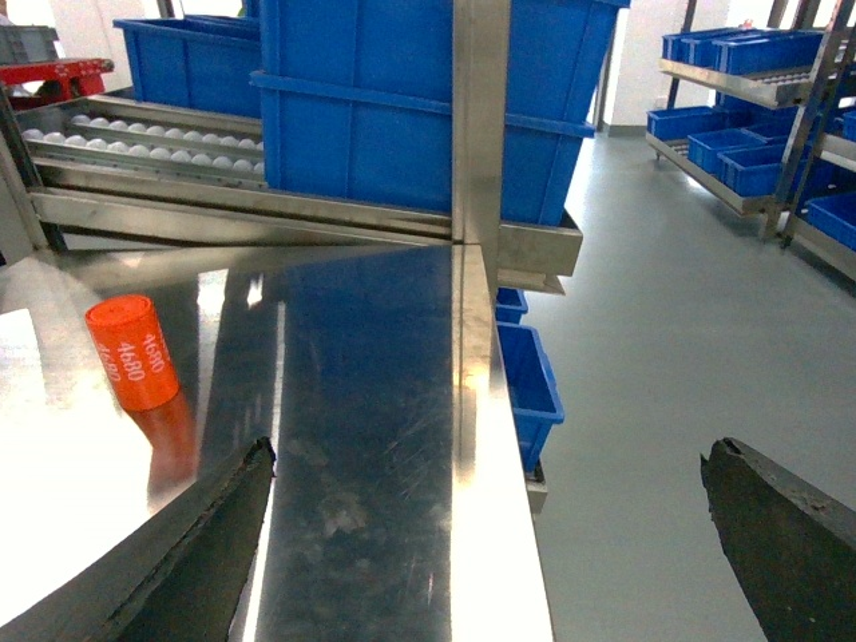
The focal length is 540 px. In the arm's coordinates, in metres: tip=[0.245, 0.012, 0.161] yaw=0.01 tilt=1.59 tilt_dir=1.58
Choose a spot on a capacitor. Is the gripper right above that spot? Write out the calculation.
Capacitor: at (134, 352)
Spot straight below the gripper: below the image
Offset right in the image ≈ -0.241 m
Offset up in the image ≈ 0.265 m
Image right, in the arm's axes = (cos(yaw), sin(yaw)) = (cos(0.01), sin(0.01)) = (1.000, 0.010)
Image up, in the arm's axes = (-sin(yaw), cos(yaw)) = (-0.010, 1.000)
Move = offset right × image right + offset up × image up = -0.241 × (1.000, 0.010) + 0.265 × (-0.010, 1.000) = (-0.244, 0.263) m
Goal = tip + move = (0.245, 0.012) + (-0.244, 0.263) = (0.001, 0.275) m
Distance to move = √((-0.244)² + 0.263²) = 0.359 m
Lined up (within 0.02 m)? 0.359 ≥ 0.02, so no
